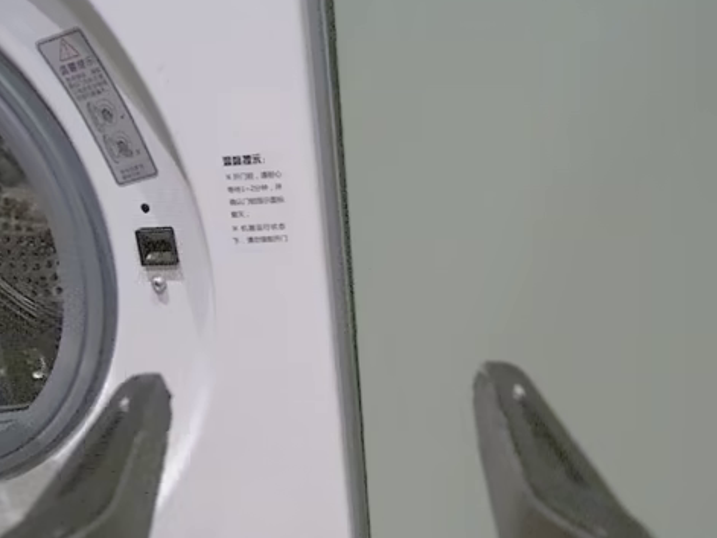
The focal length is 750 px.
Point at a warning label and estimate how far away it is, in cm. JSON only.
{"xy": [67, 51], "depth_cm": 37.9}
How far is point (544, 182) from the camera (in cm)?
35.2
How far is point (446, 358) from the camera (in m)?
0.399
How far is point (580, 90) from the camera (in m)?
0.333
